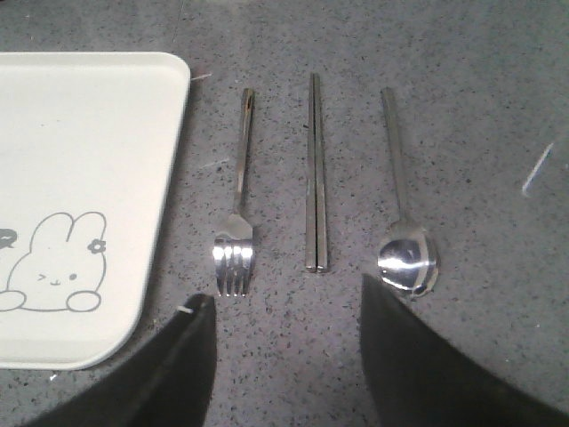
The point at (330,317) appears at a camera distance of 25.6 cm.
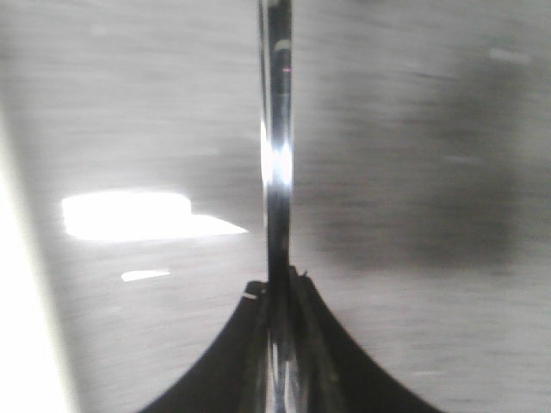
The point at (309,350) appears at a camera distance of 7.8 cm.
